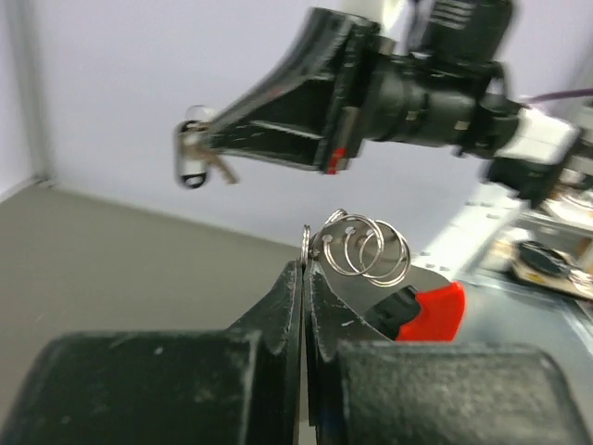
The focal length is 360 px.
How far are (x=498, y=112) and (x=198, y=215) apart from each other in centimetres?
68.4

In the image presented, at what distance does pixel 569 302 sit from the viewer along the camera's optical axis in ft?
2.862

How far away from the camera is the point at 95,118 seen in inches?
29.66

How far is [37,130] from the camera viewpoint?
30.09 inches

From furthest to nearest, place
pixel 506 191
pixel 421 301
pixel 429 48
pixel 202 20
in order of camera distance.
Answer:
pixel 202 20 > pixel 506 191 > pixel 429 48 > pixel 421 301

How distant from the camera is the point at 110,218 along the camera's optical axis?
0.729m

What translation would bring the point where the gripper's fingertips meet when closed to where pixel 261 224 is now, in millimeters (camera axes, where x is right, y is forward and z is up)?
(-94, 712, 15)

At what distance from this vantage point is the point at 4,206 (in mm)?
681

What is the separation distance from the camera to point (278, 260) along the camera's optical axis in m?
0.751

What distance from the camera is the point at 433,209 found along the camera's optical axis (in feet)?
2.682

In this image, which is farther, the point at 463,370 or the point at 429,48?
the point at 429,48

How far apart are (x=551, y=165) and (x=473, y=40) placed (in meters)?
0.313

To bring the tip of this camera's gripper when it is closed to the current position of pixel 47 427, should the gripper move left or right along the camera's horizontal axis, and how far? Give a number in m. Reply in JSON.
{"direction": "left", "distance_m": 0.022}

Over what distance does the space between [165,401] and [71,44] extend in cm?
85.3

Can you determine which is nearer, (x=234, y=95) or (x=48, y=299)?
(x=48, y=299)

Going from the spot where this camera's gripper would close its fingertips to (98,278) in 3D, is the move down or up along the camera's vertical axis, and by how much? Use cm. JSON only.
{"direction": "down", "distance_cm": 7.3}

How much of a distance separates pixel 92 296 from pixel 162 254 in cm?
14.6

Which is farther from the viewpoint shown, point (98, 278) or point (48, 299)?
point (98, 278)

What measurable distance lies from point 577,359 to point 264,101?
0.825 meters

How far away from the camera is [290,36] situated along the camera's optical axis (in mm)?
649

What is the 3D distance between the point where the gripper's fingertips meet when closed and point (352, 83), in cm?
13.4

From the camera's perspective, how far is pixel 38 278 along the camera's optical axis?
22.20 inches

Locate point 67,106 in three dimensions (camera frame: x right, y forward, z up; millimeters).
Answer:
(-487, 744, 243)

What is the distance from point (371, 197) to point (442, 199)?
0.158 m

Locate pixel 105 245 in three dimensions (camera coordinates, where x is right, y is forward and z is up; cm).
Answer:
(-36.0, 66.1, -4.1)

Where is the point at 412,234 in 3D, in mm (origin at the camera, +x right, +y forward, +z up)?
(263, 854, -26)

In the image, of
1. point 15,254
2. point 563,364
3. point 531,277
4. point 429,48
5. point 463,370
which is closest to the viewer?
point 463,370
